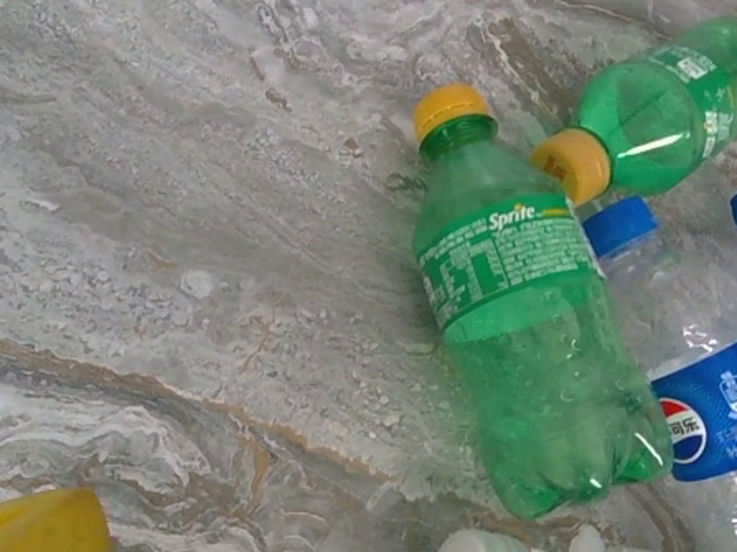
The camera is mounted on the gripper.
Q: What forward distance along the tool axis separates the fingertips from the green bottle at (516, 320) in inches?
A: 4.4 inches
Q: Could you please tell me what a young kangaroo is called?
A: A joey
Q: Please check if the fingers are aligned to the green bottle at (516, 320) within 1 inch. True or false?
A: false
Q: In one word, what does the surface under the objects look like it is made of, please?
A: Stone
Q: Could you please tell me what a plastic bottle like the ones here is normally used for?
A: Holding drinks
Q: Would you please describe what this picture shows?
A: Several plastic drink bottles, some green with yellow-orange caps and one clear with a blue cap and label, lie on a grey and brown veined surface, with part of a yellow object in a corner.
